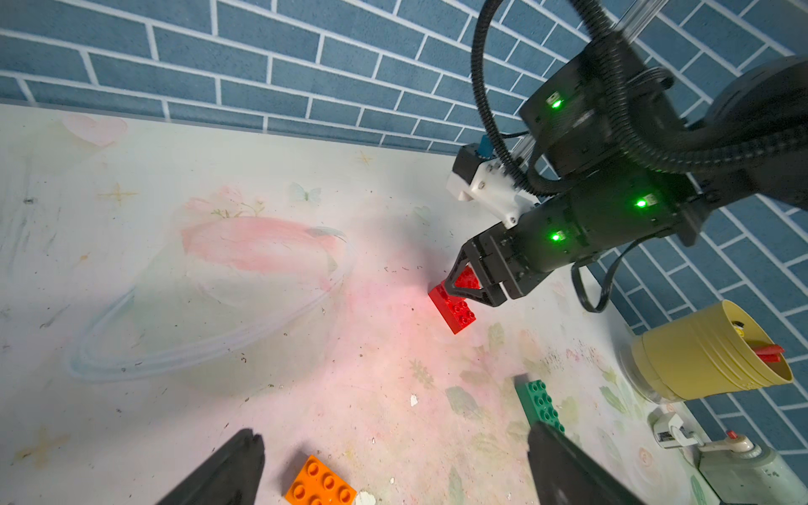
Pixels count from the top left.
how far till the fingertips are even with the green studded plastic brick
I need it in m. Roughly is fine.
0.18 meters
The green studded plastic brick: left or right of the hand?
Right
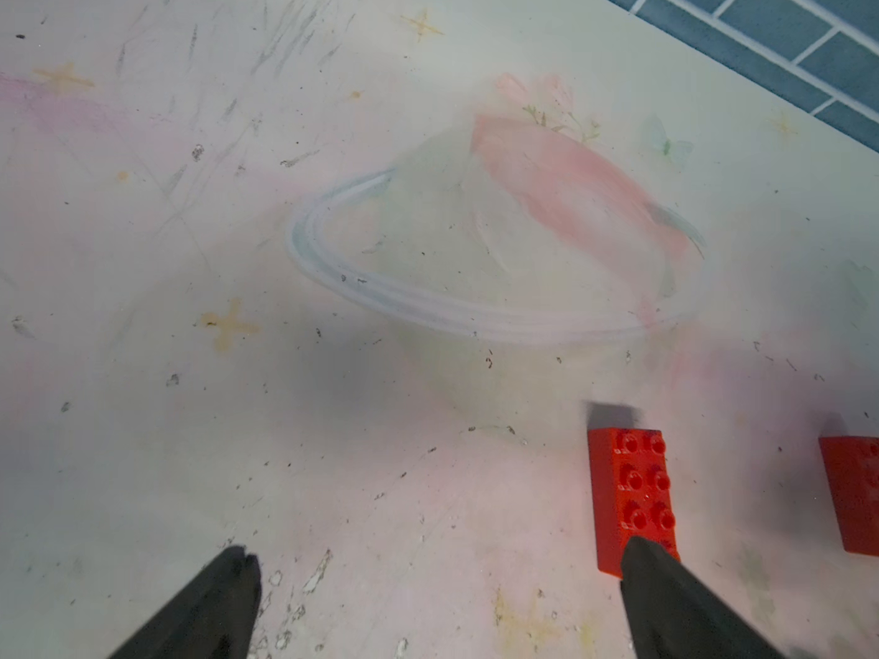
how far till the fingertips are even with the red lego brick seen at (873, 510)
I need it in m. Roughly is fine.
0.11 meters
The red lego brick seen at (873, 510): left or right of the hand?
Right
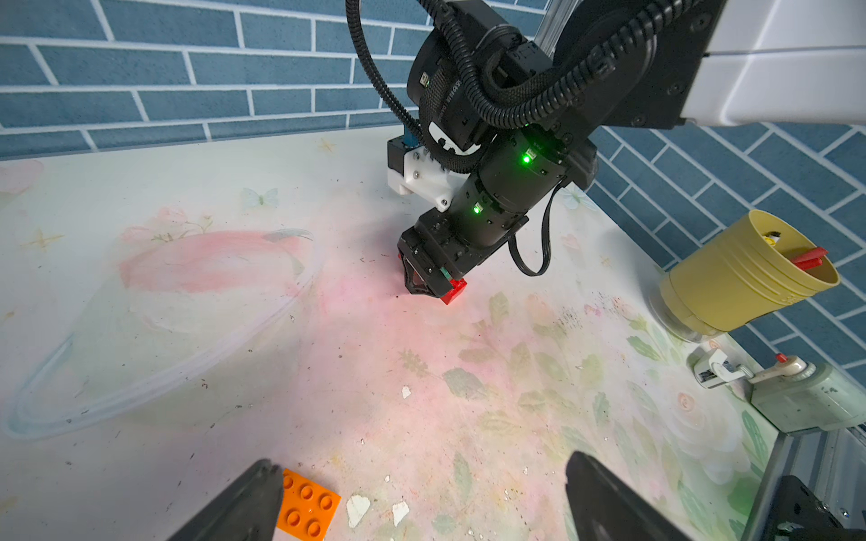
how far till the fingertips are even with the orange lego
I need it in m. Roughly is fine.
0.07 meters
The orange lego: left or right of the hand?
Left
